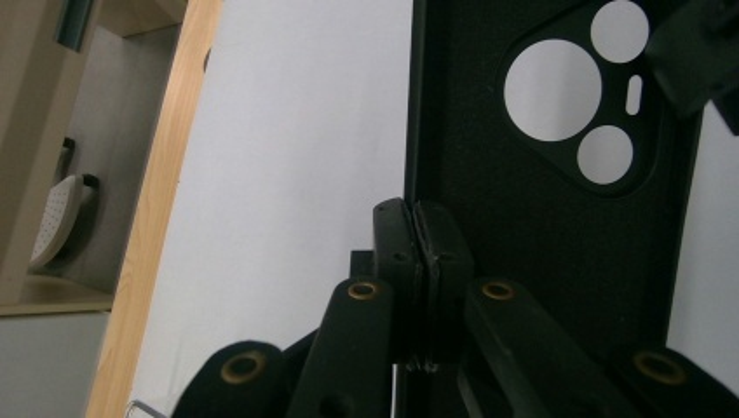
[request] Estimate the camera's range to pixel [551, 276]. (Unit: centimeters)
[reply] 9.7 centimeters
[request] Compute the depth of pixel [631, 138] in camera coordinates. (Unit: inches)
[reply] 3.7 inches
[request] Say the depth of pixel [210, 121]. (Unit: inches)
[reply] 14.6 inches
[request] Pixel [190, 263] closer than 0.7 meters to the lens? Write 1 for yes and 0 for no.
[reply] 1
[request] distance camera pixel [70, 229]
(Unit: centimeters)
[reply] 153.2 centimeters
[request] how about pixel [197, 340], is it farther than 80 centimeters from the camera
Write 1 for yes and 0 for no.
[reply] 0
